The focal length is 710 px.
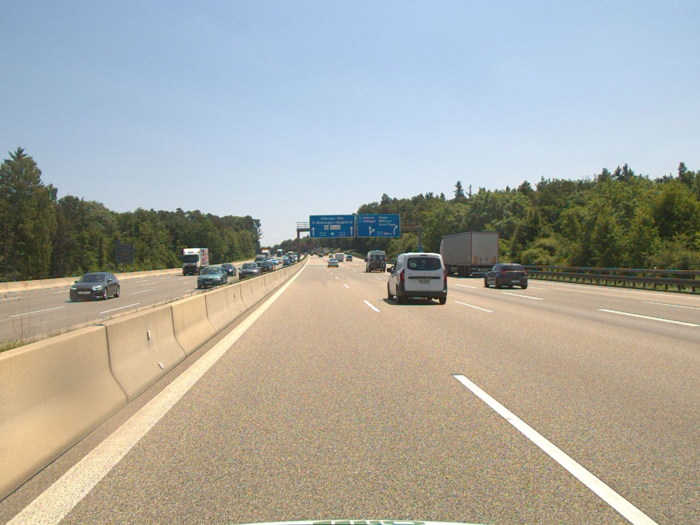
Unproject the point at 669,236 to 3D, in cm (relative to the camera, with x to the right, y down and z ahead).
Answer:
(2526, -194, 5659)

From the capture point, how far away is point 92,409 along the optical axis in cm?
639

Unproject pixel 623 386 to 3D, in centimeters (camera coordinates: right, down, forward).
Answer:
(341, 147, 890)

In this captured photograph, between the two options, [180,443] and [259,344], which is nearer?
[180,443]

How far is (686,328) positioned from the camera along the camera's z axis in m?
16.4

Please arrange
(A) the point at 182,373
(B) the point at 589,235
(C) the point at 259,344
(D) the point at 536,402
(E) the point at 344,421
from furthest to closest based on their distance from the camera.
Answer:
(B) the point at 589,235, (C) the point at 259,344, (A) the point at 182,373, (D) the point at 536,402, (E) the point at 344,421

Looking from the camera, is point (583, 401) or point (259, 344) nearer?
point (583, 401)

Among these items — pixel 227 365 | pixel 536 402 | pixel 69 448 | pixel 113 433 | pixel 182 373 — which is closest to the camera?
pixel 69 448

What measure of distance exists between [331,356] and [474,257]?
5267 centimetres

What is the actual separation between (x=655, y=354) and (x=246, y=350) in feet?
22.3

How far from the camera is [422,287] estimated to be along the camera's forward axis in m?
24.2

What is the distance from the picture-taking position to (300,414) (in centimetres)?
710

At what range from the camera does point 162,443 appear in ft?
19.6

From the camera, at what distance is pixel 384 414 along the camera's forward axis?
7.11 m

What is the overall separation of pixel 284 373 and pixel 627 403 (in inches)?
170

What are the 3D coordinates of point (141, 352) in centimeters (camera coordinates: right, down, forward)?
(-259, 106, 868)

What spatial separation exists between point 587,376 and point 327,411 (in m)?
4.11

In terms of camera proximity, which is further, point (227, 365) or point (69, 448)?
point (227, 365)

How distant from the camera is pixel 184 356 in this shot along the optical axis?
35.2ft

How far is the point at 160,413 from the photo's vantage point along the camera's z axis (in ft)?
23.2

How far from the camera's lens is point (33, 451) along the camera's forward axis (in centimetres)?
499

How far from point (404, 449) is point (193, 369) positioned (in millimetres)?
4928

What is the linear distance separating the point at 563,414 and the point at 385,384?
2.29 m
